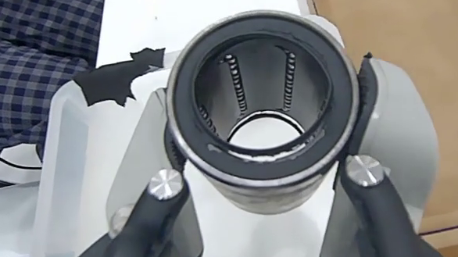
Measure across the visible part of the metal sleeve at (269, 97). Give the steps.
Real size ≈ 5.4 cm
Edge pixels: (200, 170), (331, 34)
Apparent size = sqrt((331 - 200)^2 + (170 - 34)^2) = 189 px
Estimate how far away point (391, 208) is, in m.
0.081
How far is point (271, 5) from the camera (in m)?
0.401
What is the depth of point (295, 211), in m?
0.280
